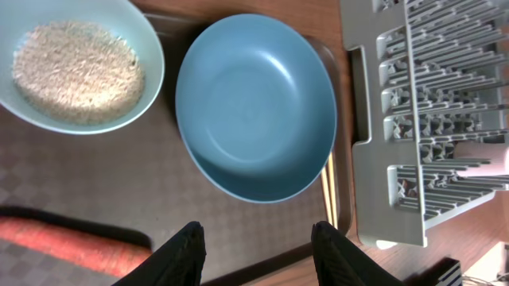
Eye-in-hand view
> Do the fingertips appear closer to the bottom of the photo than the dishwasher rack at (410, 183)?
yes
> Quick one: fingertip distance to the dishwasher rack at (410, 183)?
13 inches
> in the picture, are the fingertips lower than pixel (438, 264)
no
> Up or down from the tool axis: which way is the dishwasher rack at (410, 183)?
down
